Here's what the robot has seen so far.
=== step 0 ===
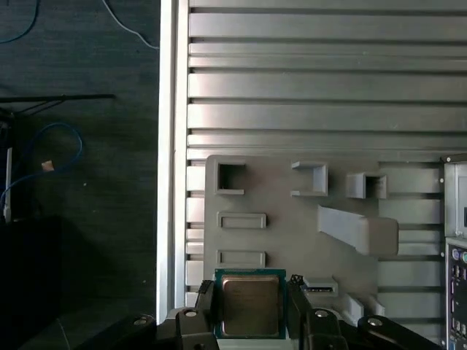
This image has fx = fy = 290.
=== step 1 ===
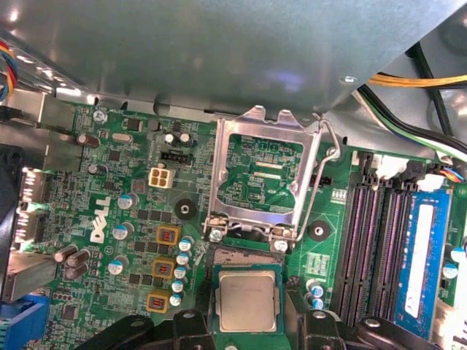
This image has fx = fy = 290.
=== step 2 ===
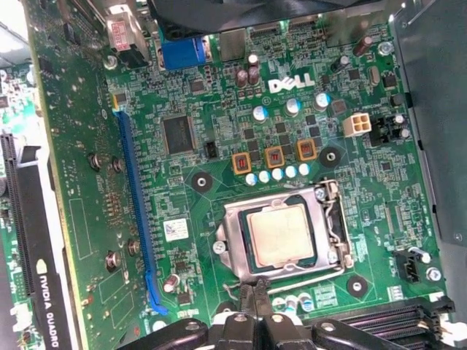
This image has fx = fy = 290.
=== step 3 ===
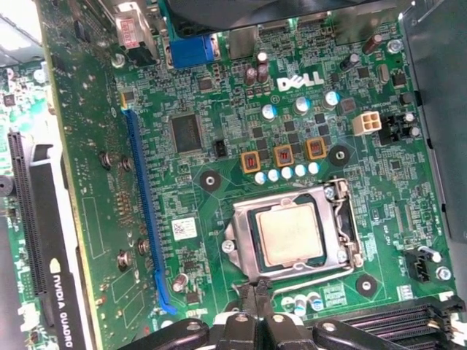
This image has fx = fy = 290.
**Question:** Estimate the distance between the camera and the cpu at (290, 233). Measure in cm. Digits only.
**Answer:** 15.7

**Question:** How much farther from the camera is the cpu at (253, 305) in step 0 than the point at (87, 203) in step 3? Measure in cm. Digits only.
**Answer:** 5.0

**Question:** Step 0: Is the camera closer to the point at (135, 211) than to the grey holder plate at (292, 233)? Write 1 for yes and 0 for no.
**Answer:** 0

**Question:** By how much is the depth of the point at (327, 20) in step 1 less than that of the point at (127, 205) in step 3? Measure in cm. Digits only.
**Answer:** 6.8

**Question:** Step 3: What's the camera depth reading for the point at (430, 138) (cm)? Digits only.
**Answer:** 17.2

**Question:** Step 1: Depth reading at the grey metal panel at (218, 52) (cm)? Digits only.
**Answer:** 9.0

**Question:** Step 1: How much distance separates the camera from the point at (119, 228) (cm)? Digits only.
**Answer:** 15.3

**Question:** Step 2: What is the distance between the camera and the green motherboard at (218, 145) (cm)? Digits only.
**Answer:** 16.6

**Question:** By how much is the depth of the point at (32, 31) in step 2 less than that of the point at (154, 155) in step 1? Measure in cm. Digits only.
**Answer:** 6.7

